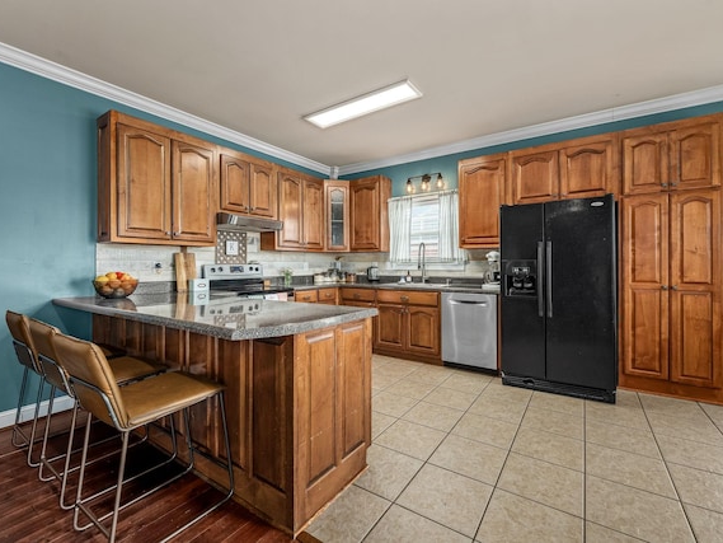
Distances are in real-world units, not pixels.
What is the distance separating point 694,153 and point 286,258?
438 cm

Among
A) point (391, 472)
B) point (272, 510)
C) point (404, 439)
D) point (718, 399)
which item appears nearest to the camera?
point (272, 510)

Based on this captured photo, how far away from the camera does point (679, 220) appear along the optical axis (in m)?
2.78

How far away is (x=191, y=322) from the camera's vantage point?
1.50 m

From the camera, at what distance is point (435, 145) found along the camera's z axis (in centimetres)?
439

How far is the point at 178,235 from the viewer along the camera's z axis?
3177 mm

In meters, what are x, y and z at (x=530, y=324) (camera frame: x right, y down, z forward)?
(1.59, 0.50, 3.15)

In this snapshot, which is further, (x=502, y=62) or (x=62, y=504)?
(x=502, y=62)

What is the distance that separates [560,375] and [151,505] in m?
3.10

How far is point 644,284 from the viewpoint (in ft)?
9.56

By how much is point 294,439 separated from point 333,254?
422cm

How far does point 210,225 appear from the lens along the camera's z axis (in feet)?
11.3

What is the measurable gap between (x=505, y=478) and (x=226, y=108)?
3.76m

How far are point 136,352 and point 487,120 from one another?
379 centimetres

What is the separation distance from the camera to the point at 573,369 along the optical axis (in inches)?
115

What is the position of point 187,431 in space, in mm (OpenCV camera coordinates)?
(-929, 856, 1837)

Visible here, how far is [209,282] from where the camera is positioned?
3.59 metres

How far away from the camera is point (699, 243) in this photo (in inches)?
107

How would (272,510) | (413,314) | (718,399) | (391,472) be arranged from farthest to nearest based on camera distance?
(413,314) > (718,399) > (391,472) > (272,510)

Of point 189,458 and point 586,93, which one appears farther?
point 586,93

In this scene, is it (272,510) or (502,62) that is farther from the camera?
(502,62)

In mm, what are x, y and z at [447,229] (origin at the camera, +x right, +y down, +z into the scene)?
(1137, -551, 4410)

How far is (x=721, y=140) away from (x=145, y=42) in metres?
4.39
